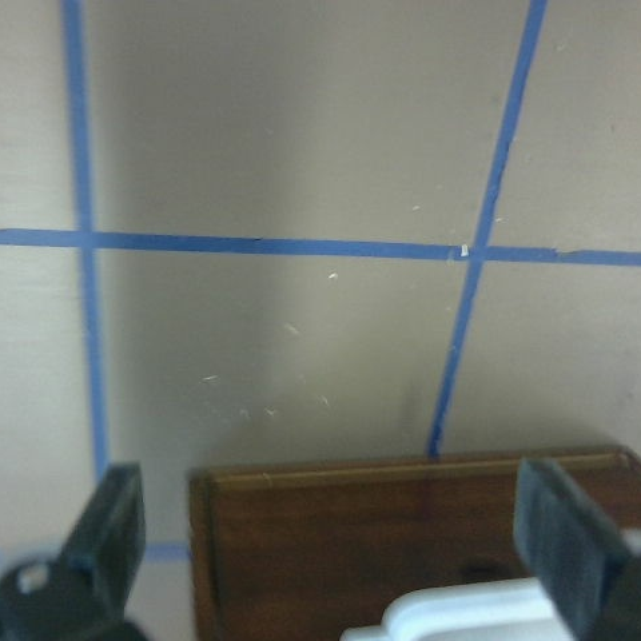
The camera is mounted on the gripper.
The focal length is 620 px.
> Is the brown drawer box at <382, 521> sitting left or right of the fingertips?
From what I can see, right.
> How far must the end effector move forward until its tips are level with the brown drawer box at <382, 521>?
Close to 22.1 centimetres.
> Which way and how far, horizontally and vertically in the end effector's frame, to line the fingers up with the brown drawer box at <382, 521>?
Move the gripper 4.7 centimetres to the right and 14.0 centimetres down.
